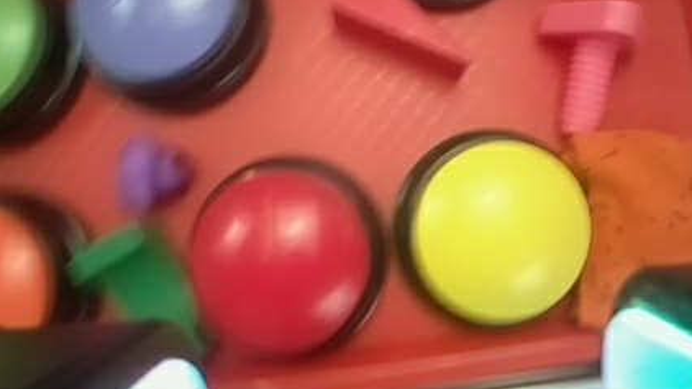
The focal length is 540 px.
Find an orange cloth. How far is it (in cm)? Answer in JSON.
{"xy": [669, 201], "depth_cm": 24.9}
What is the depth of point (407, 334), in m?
0.260
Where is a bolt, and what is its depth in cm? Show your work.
Pixel: (597, 40)
Endpoints: (590, 2), (590, 130)
Span in pixels = 130 - 2 = 128 px
True span ≈ 6.2 cm
Distance from the camera = focal length * true span / span in pixels = 540 * 6.2 / 128 = 26.2 cm
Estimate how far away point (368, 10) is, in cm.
25.6
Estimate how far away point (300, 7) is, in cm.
27.4
